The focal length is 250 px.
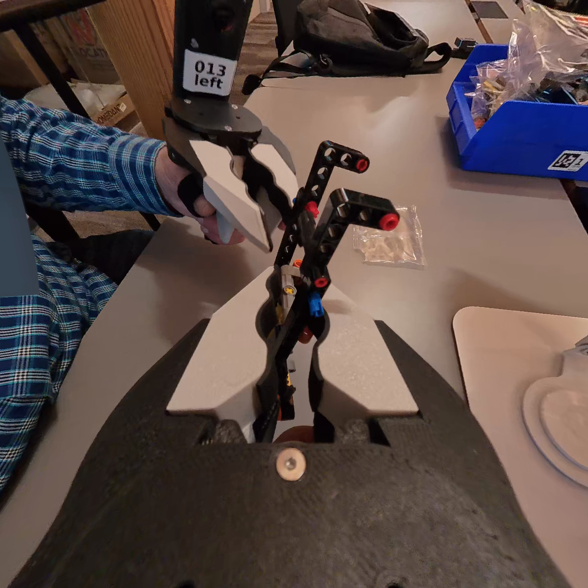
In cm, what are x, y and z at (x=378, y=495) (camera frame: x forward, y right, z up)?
(4.5, 1.6, -3.7)

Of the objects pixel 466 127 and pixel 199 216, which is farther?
pixel 466 127

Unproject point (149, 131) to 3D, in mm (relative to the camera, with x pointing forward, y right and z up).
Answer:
(655, -383, 431)

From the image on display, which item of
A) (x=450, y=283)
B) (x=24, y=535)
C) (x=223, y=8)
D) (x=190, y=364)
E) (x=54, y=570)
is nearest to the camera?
(x=54, y=570)

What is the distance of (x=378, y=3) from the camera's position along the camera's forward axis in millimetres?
987

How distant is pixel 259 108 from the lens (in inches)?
21.16

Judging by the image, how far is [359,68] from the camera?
0.614 metres

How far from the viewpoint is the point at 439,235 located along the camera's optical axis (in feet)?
1.103

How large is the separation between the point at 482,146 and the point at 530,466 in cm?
40.5

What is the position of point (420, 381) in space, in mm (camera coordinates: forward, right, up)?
(71, 37, -25)

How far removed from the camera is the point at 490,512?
0.047 metres

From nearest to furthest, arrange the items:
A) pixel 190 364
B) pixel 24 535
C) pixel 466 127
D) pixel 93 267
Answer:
pixel 190 364
pixel 24 535
pixel 93 267
pixel 466 127

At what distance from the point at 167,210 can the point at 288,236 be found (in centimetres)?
20.9

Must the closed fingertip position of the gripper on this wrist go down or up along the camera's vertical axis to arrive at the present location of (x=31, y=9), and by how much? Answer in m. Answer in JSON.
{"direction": "up", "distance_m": 0.410}

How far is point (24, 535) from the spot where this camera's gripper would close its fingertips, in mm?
288

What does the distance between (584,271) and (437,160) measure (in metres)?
0.260

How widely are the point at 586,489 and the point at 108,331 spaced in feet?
1.491

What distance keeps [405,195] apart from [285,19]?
828 mm

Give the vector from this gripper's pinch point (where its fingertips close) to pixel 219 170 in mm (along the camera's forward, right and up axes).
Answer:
(16, -51, 70)

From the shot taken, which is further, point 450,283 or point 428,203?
point 428,203

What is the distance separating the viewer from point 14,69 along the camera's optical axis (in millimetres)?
2037

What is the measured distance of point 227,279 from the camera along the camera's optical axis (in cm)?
30.6

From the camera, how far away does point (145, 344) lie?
265mm

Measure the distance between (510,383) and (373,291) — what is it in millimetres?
154

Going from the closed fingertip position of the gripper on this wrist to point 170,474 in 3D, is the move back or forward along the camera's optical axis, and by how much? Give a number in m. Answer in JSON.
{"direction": "back", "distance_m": 0.105}

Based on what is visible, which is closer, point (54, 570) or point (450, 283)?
point (54, 570)

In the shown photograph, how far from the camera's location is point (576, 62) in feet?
0.974
